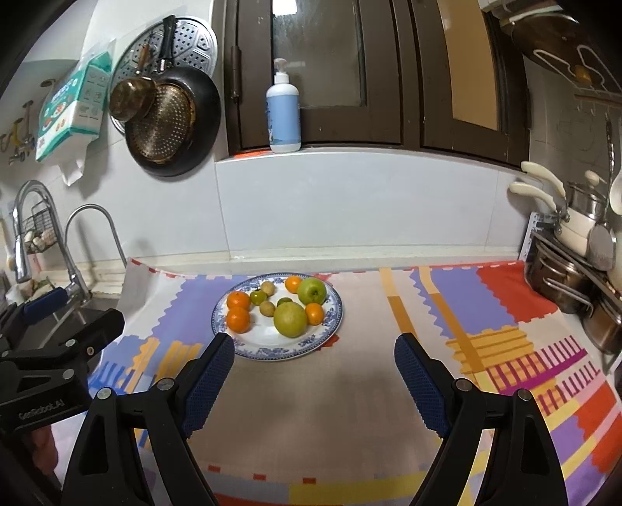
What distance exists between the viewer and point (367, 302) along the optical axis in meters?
0.413

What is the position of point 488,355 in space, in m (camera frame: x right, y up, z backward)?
(0.263, -0.133, -0.275)

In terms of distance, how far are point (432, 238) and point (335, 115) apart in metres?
0.323

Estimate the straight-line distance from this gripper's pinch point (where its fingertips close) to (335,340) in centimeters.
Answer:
22.4

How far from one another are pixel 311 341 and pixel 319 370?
1.79 inches

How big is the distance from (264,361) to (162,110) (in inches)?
17.73

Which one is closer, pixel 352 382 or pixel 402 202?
pixel 352 382

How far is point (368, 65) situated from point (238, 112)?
28.3 cm

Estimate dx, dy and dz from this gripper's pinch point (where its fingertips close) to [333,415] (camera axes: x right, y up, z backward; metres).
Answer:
(0.021, -0.130, -0.105)

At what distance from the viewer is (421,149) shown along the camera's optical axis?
0.429 metres

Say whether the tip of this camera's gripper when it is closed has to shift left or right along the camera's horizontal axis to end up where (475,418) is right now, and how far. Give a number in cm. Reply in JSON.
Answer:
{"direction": "right", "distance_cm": 4.9}

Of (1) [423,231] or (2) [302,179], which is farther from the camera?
(1) [423,231]

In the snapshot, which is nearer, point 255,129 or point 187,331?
point 187,331

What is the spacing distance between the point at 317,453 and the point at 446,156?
1.792ft

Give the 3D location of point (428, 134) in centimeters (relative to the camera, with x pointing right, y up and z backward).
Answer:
(24.2, 28.3, -41.0)

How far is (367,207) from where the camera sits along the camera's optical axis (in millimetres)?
434

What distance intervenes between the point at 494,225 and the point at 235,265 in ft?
1.946

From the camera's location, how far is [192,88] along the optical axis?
27.8 cm

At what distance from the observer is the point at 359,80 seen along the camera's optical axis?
14.98 inches

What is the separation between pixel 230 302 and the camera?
0.379m

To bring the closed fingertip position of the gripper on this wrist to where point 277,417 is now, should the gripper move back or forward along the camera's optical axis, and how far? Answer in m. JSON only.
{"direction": "forward", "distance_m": 0.104}

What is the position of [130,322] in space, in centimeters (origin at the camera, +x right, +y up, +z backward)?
(-37.0, -11.0, -36.8)

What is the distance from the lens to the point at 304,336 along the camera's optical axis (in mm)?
340

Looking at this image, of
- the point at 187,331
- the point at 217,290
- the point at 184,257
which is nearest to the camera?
the point at 187,331

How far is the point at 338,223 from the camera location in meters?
0.452

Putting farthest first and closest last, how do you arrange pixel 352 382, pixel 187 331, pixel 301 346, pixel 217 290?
pixel 217 290 → pixel 187 331 → pixel 301 346 → pixel 352 382

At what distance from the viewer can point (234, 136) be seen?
424mm
